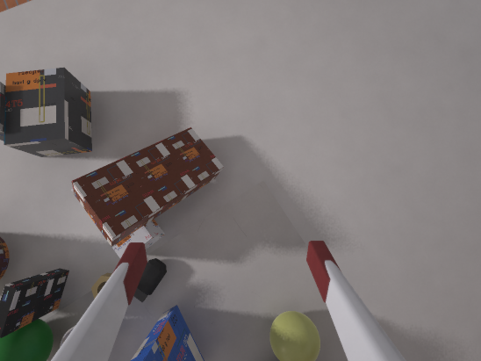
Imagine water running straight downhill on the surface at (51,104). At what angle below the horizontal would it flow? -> about 0 deg
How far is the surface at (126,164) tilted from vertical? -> about 59 deg
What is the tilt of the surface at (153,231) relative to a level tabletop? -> about 89 deg
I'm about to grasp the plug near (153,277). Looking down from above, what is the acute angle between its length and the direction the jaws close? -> about 55 deg
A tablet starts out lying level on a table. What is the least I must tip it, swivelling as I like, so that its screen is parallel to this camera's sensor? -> about 9 deg
